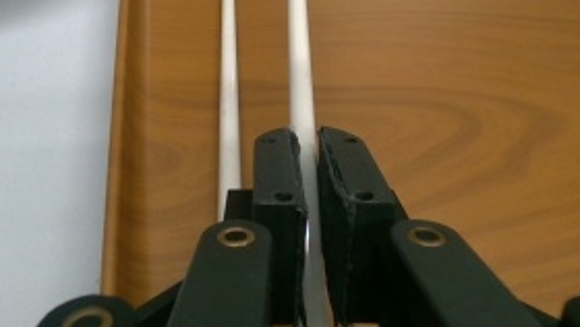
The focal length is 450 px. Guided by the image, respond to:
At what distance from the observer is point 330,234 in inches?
3.43

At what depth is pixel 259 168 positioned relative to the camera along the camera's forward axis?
0.09 m

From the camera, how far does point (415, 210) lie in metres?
0.14

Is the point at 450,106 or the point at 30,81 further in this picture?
the point at 450,106

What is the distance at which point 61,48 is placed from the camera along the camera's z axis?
15.0 centimetres

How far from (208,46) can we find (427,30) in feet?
0.31

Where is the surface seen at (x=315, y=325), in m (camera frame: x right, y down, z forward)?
(0.005, 0.029, 0.084)

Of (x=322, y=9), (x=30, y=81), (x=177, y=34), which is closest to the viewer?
(x=30, y=81)

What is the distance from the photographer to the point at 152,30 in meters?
0.16

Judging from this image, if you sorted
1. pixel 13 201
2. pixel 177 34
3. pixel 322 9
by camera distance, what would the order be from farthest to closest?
1. pixel 322 9
2. pixel 177 34
3. pixel 13 201

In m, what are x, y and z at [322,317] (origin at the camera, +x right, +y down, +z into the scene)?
(0.006, 0.028, 0.085)

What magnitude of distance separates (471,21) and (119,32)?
0.15 m

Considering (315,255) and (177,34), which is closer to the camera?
(315,255)

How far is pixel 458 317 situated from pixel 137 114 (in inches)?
4.27

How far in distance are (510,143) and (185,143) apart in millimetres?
111

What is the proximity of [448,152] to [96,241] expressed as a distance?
0.11 metres

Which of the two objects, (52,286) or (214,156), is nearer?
(52,286)

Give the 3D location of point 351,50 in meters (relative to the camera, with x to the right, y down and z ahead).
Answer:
(0.023, -0.044, 0.173)

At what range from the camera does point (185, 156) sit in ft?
0.43

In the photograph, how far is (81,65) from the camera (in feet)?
0.48

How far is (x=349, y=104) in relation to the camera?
0.514ft

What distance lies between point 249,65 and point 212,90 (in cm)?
1.9

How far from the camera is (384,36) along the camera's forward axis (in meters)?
0.18
